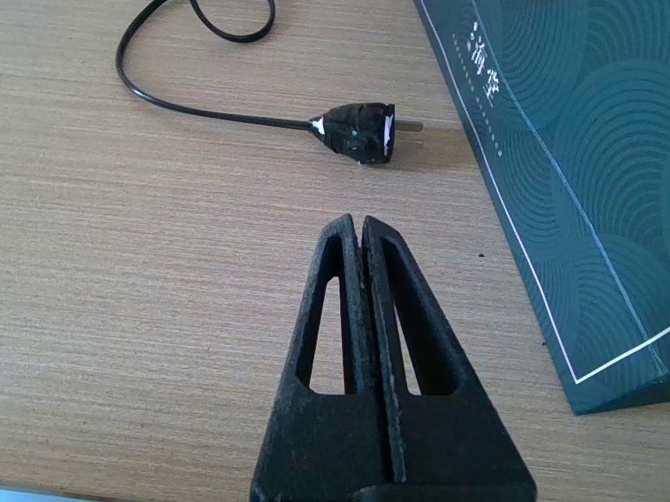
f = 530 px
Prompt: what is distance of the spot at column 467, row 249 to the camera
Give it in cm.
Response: The depth is 25 centimeters.

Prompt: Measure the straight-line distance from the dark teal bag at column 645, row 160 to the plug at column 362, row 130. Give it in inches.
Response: I get 5 inches.

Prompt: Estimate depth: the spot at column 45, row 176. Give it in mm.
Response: It's about 262 millimeters away.

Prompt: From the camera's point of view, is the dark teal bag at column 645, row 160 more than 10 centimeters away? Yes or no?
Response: Yes.

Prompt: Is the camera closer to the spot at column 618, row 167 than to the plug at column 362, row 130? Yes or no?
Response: Yes.

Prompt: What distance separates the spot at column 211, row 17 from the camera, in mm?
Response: That's 322 millimeters.

